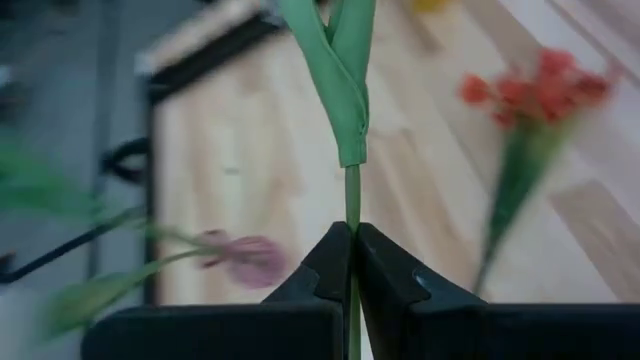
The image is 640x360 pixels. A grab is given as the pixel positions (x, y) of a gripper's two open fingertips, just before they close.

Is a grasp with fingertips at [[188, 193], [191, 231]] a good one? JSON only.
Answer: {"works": false, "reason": "finger_hits_object"}

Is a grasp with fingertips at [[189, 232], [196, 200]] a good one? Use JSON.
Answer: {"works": false, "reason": "finger_hits_object"}

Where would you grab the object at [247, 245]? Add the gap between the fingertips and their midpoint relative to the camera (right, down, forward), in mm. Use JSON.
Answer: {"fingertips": [[204, 265], [210, 229]], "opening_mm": 35, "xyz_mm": [-114, 63, 318]}

